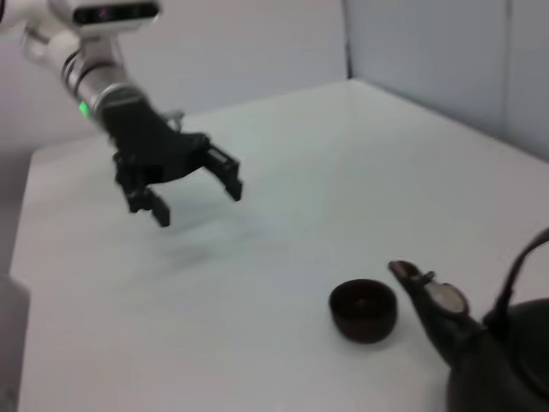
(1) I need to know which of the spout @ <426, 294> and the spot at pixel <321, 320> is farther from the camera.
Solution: spot at pixel <321, 320>
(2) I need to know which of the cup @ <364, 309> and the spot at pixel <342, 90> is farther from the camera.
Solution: spot at pixel <342, 90>
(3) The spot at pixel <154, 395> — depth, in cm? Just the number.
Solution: 37.6
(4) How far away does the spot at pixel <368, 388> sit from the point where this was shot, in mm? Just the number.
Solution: 358
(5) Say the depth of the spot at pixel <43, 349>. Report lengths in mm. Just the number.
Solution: 435
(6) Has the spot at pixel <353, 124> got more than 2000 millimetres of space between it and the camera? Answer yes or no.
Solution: No.
